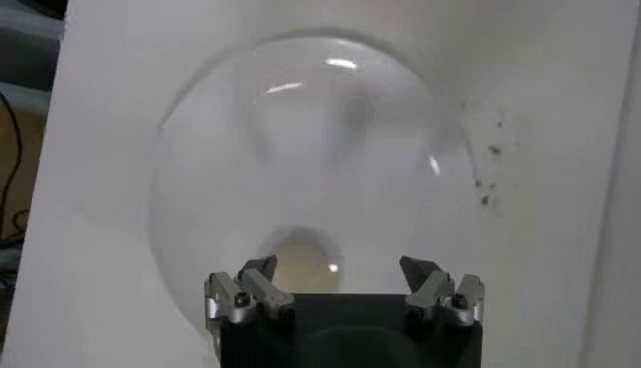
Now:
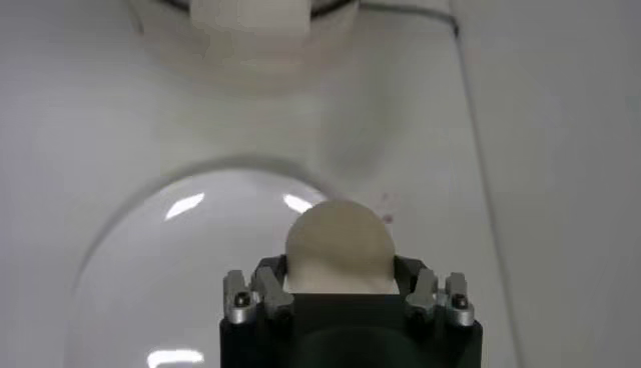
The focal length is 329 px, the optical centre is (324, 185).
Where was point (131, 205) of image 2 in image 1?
[230, 58]
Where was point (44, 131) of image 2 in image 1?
out of view
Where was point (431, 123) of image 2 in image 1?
[581, 55]
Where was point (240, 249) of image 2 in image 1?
[333, 138]
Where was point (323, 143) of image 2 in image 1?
[450, 45]
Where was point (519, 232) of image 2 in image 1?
out of view
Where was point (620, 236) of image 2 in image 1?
out of view
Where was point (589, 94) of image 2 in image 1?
out of view
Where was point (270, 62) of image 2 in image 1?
out of view
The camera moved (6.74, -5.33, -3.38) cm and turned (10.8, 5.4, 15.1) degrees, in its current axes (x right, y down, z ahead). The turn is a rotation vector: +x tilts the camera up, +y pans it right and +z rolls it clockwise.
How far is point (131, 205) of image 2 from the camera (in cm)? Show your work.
Same point in image 1: (230, 58)
Lens distortion: small
Without the rotation = (230, 58) rotated by (-10.8, -5.4, -15.1) degrees = (179, 153)
Shift in y = 153 - 205 = -52 px
Pixels from centre = 153 - 185 = -32 px
Depth = (focal length * move down - pixels from centre * move ahead) / shift = (329 * (-5.33) - (-32) * (-3.38)) / (-52) = (-1753.57 - 108.16) / (-52) = -1861.73 / (-52) = 35.8 cm
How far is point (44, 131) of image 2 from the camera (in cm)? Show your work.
Same point in image 1: out of view, so can't triangulate
Depth by eye ≈ 35.5 cm
